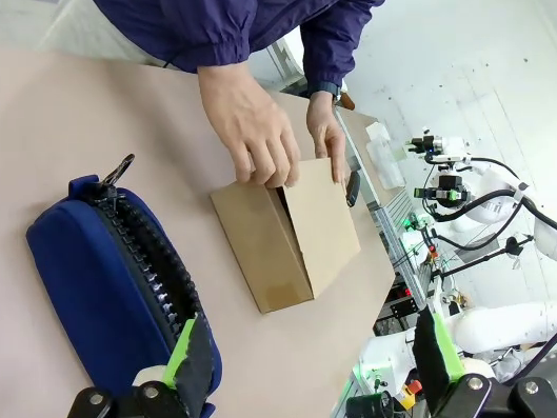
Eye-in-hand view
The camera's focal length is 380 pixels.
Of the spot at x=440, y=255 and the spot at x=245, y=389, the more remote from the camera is the spot at x=440, y=255.
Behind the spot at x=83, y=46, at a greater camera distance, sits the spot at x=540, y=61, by 7.0 feet.
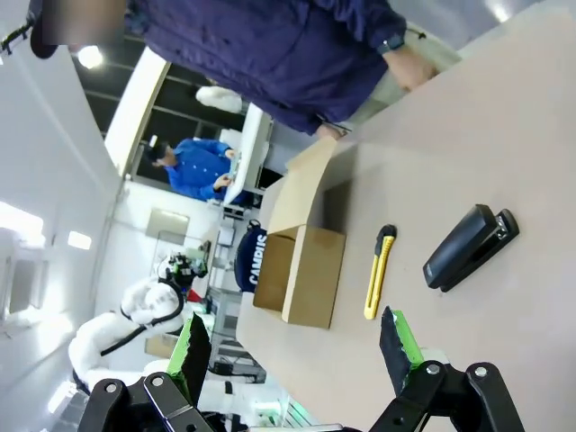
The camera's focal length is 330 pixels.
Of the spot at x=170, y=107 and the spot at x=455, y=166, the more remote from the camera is the spot at x=170, y=107.
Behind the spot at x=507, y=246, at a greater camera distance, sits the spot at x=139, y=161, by 18.5 feet.
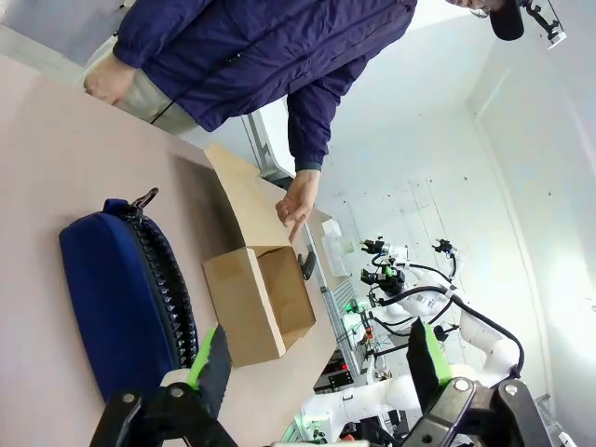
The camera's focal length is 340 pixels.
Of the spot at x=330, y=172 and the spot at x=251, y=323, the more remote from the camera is the spot at x=330, y=172.
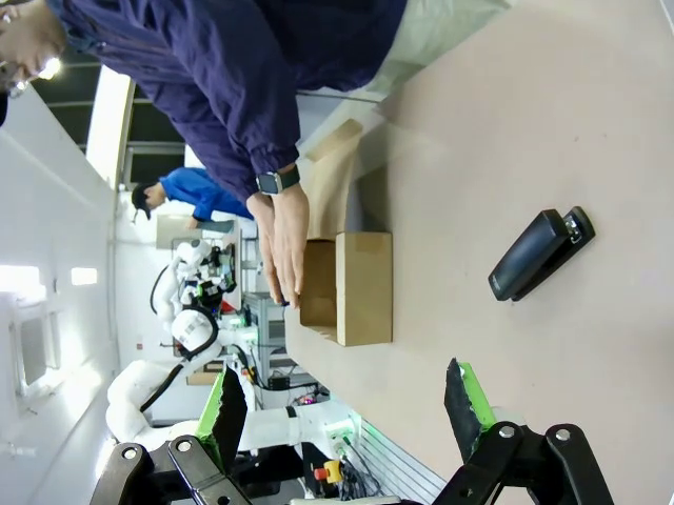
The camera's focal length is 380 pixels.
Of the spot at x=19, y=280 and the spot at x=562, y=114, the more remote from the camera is the spot at x=19, y=280.
